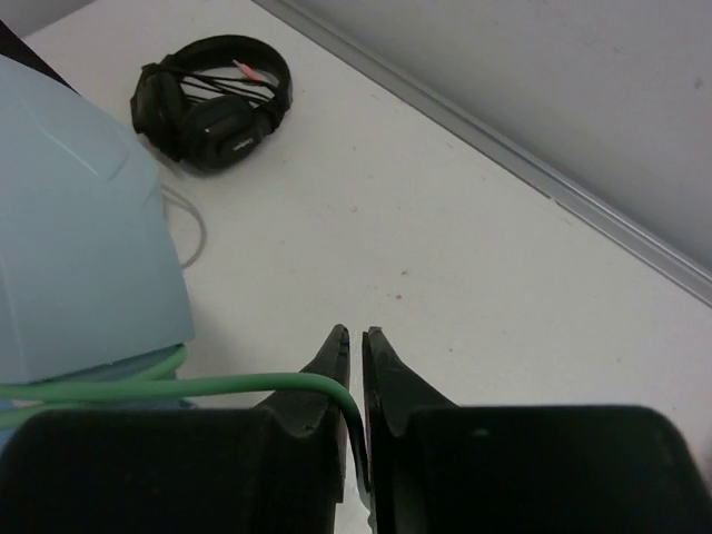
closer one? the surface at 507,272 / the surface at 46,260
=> the surface at 46,260
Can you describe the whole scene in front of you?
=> I'm looking at a white, slightly speckled surface with a pair of black over-ear headphones on it and a light blue object at the left. A green cord runs in from the left to my black gripper fingers at the bottom. A grey metallic strip runs along the edge of the surface, with a pale wall beyond it.
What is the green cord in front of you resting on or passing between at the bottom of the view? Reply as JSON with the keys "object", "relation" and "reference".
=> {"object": "green cord", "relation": "between", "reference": "black gripper fingers"}
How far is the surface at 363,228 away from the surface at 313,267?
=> 6.8 centimetres
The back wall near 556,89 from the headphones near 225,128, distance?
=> 35.5 centimetres
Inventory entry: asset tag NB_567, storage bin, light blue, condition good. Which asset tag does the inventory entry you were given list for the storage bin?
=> The entry lists the asset tag NB_567.
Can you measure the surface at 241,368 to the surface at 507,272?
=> 27.5 centimetres
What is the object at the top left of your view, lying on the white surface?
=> It is a pair of black headphones.
